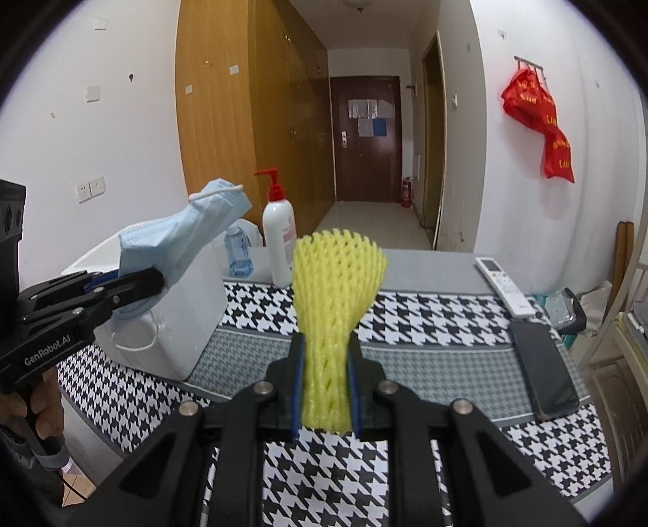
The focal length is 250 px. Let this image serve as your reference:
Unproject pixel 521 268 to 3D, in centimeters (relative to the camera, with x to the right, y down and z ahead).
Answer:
(119.8, -4.7, 116.5)

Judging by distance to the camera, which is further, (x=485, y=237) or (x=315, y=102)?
(x=315, y=102)

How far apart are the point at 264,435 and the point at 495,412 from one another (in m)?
0.256

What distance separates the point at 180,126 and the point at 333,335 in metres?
1.825

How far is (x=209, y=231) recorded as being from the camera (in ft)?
0.511

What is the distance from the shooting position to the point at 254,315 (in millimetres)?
367

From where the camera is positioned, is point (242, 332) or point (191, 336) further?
point (242, 332)

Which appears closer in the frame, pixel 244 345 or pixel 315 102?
pixel 244 345

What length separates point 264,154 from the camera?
1.412 metres

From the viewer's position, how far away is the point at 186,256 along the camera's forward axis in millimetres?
146

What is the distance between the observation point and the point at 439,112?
76.80 inches

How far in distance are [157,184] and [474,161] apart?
1887mm

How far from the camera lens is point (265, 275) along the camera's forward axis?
472 mm

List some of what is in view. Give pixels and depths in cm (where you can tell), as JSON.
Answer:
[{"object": "white pump bottle", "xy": [278, 239], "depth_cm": 38.5}, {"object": "houndstooth cloth", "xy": [425, 320], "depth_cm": 33.2}, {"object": "white remote", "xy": [504, 286], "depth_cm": 35.1}, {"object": "masks", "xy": [190, 235], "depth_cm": 14.3}, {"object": "small blue bottle", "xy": [239, 251], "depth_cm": 45.5}, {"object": "dark phone", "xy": [543, 369]}]

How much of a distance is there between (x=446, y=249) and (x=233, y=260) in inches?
68.06

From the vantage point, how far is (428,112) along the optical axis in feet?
6.589

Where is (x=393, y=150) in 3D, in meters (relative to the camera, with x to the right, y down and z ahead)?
(1.021, -1.874, 3.272)

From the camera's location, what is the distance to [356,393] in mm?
77
